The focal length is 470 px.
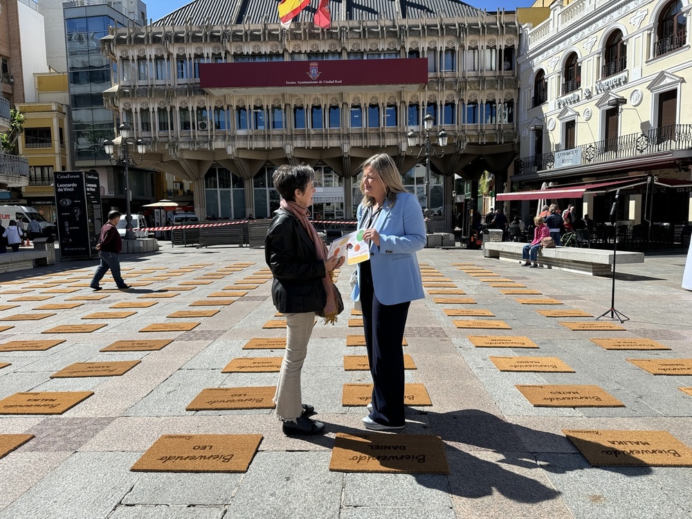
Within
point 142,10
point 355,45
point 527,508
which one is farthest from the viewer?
point 142,10

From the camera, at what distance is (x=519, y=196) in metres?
22.8

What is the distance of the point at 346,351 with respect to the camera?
5449 millimetres

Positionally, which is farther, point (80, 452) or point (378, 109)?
point (378, 109)

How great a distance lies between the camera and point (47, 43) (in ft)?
172

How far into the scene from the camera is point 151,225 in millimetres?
40406

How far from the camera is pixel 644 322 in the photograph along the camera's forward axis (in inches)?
262

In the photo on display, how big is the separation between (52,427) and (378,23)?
3504 centimetres

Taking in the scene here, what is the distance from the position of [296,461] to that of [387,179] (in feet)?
6.39

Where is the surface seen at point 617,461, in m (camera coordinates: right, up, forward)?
(1.67, -1.24, 2.91)

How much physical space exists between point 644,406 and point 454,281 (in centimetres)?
728

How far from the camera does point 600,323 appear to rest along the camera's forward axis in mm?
6613

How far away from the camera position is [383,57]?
33719 millimetres

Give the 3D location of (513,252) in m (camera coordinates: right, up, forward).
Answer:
(5.34, 0.21, 15.07)

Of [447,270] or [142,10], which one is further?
[142,10]

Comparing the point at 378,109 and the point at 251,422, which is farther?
the point at 378,109

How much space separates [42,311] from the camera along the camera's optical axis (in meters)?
8.23

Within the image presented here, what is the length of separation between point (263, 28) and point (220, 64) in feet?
14.4

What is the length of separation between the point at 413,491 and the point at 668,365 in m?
3.55

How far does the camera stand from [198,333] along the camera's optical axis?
6477 mm

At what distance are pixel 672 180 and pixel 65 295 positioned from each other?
20792 millimetres

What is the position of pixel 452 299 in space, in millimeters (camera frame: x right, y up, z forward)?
(1956, -728, 8656)

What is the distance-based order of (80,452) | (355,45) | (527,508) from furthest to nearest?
(355,45)
(80,452)
(527,508)
